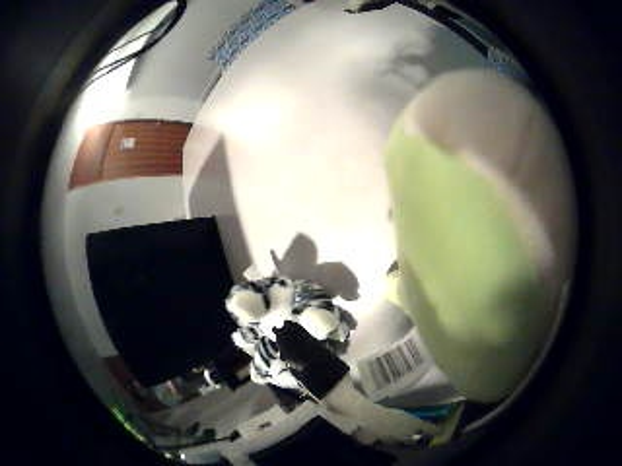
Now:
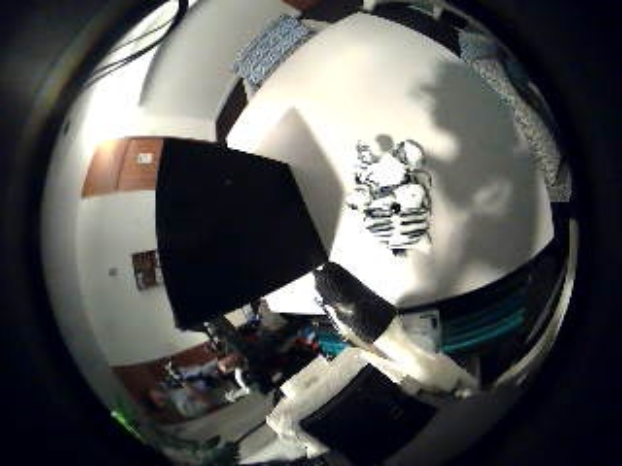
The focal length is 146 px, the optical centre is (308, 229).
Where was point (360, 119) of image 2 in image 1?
[280, 193]
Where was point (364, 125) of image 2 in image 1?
[283, 207]
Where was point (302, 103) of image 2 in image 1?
[229, 135]
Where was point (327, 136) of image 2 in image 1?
[244, 204]
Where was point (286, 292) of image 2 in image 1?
hidden
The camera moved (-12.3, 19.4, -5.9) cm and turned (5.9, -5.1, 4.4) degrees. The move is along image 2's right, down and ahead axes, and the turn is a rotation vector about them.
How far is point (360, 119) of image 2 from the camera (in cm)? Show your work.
Match in image 1: (280, 193)
Lens distortion: too large to triangulate
Depth ≈ 23.3 cm
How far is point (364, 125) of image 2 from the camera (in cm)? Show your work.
Match in image 1: (283, 207)
Lens distortion: too large to triangulate
Depth ≈ 23.1 cm
